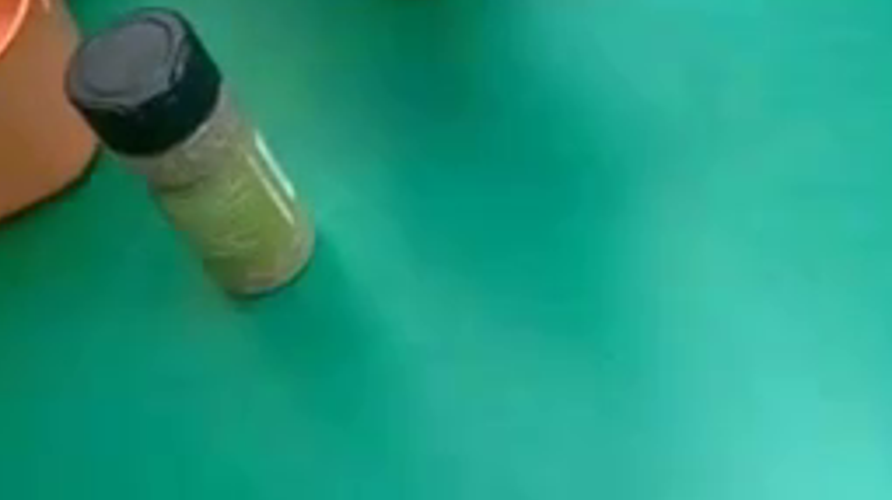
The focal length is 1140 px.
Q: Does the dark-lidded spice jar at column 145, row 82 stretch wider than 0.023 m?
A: Yes
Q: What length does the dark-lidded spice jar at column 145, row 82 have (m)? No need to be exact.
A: Roughly 0.11 m
